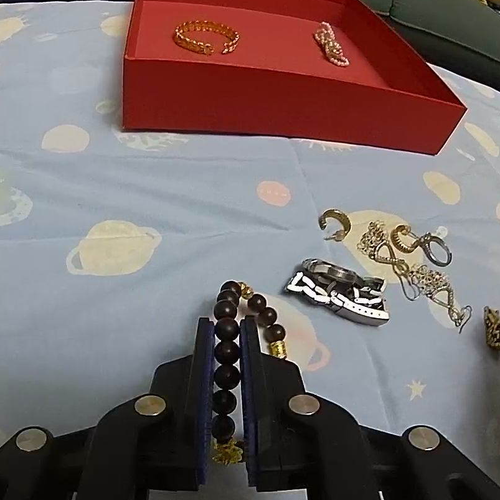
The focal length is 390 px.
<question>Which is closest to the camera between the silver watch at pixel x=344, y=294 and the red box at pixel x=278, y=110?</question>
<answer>the silver watch</answer>
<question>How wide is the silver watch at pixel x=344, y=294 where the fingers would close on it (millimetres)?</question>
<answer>20 mm</answer>
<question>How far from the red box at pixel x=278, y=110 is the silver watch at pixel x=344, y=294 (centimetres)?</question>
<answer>11.7 cm</answer>
